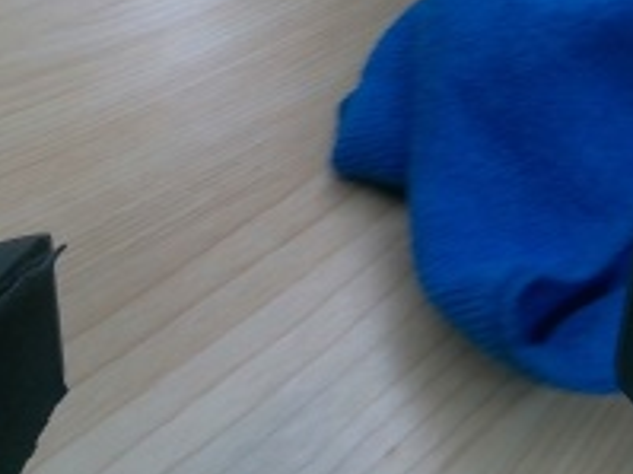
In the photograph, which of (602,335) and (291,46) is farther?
(291,46)

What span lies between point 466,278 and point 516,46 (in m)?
0.055

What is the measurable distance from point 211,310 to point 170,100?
0.246ft

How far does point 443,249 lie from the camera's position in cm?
15.6

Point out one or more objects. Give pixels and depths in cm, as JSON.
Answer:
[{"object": "cloth", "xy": [609, 119], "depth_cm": 15.8}]

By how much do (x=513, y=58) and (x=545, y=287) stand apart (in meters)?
0.053

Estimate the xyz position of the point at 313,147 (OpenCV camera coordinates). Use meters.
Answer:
(-0.001, -0.026, 0.199)

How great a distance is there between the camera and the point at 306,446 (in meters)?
0.147

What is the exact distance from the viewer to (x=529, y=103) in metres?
0.161

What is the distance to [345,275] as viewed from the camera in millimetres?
174

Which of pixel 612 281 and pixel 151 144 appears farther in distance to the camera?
pixel 151 144

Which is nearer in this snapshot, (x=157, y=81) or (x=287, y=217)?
(x=287, y=217)

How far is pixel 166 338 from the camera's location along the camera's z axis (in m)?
0.159

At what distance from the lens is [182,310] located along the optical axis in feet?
0.537

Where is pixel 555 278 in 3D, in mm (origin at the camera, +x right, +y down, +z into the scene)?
(49, 8, 146)

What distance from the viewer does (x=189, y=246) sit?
0.175m

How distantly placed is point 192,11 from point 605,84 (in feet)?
0.453

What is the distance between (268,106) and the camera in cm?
20.8
